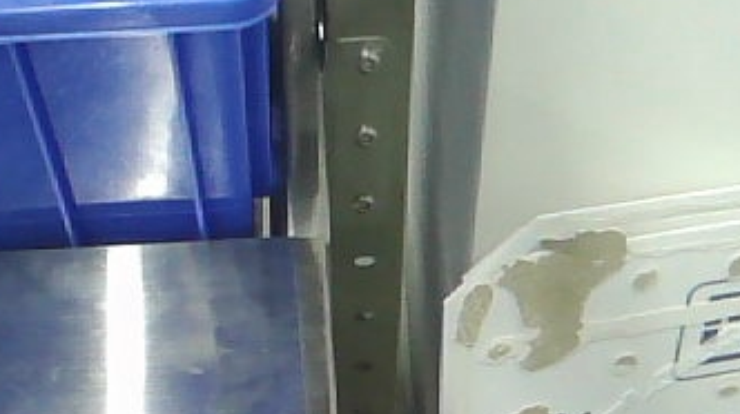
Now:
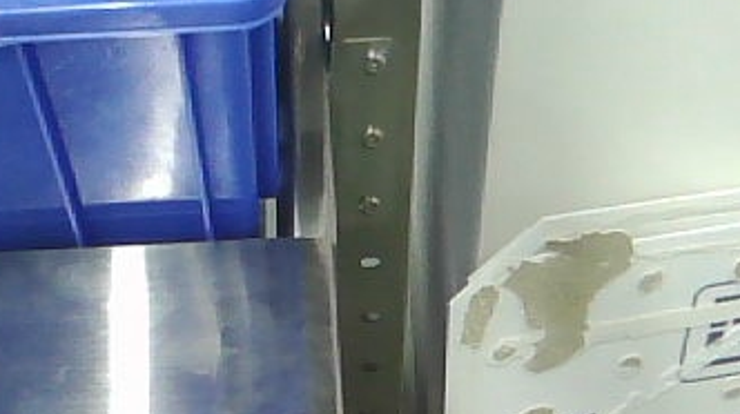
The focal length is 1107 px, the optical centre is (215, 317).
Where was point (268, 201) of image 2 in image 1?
[262, 200]
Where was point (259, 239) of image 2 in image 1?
[253, 238]
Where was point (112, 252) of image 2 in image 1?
[106, 252]
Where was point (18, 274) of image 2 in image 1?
[13, 274]
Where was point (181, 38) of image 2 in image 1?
[174, 38]
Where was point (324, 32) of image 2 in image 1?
[317, 31]
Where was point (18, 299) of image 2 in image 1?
[13, 299]
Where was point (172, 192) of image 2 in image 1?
[166, 192]
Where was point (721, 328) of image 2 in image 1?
[715, 326]
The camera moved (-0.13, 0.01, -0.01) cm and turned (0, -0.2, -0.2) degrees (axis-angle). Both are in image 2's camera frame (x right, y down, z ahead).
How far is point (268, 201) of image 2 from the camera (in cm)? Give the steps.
Same point in image 1: (262, 200)
Lens distortion: small
Corrected for the turn = (262, 200) rotated by (0, 0.2, 0.2) degrees = (266, 200)
Parallax in x = 266 - 268 = -2 px, too small to triangulate
Estimated depth ≈ 57.0 cm
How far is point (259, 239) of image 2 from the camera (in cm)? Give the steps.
Same point in image 1: (253, 238)
Lens distortion: small
Corrected for the turn = (253, 238) rotated by (0, 0.2, 0.2) degrees = (257, 238)
Parallax in x = 257 - 259 = -2 px, too small to triangulate
Estimated depth ≈ 54.0 cm
